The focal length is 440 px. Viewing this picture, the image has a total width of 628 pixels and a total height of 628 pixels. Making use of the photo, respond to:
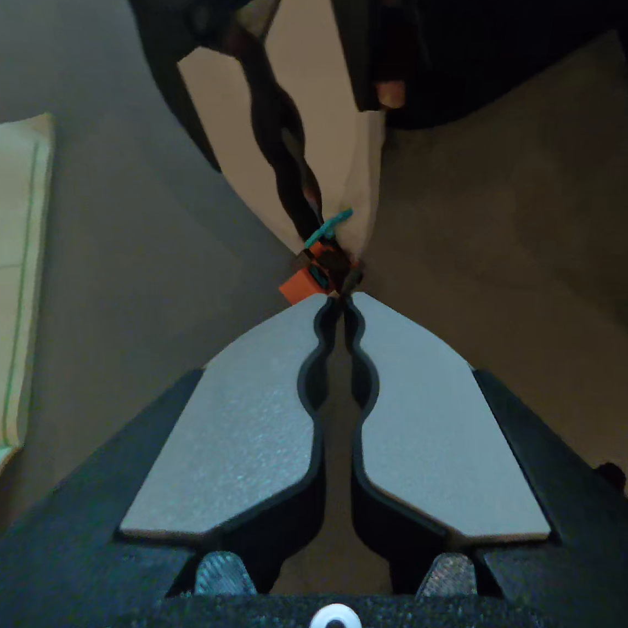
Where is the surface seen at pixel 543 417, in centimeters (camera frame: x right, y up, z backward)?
(10.8, -4.9, -19.7)

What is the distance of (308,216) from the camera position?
0.176 m

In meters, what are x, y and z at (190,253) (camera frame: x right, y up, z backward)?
(-0.068, 0.033, -0.254)

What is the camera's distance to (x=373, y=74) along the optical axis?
14.2cm

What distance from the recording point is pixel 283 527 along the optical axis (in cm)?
6.9

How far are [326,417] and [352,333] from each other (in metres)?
0.110

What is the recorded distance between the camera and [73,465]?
0.235 meters

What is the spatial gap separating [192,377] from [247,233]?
6.58 inches

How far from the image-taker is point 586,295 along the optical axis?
20.7cm

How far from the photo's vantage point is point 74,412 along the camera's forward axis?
0.243 metres

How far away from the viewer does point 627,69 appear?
0.757 ft

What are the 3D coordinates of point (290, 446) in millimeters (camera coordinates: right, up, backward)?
(-4, -23, -77)

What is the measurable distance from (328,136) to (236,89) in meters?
0.040

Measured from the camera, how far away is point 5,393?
249 mm

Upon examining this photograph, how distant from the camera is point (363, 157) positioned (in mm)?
152

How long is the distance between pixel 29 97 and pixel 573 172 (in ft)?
1.091
